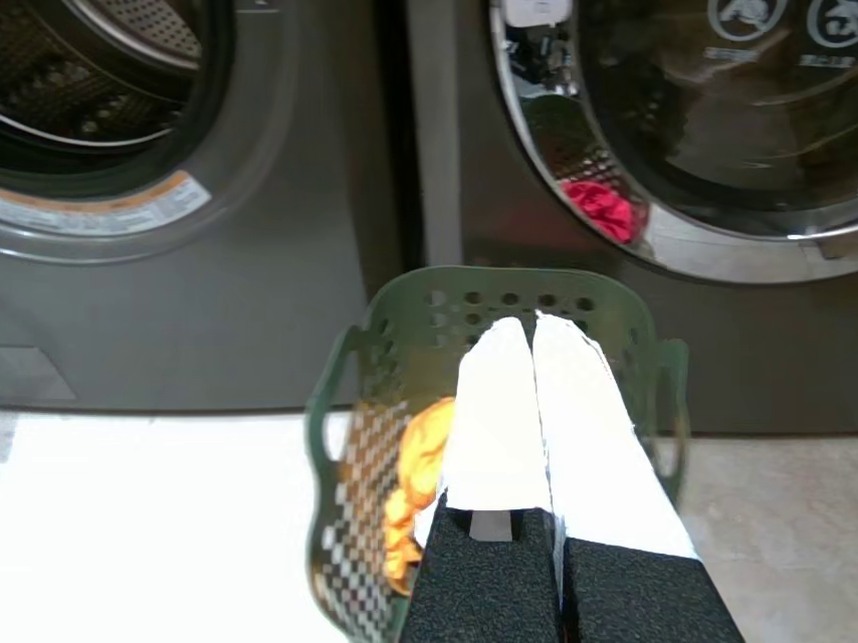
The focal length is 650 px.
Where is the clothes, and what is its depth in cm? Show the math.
Pixel: (419, 451)
Edge pixels: (390, 581), (433, 403)
Apparent span = sqrt((433 - 390)**2 + (581 - 403)**2) = 183 px
True span ~ 20.3 cm
Distance from the camera = focal length * true span / apparent span = 650 * 20.3 / 183 = 72.1 cm
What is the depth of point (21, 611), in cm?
72.8
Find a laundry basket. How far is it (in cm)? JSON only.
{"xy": [405, 332], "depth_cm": 68.5}
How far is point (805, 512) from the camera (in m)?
0.82
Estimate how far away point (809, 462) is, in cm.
87.6
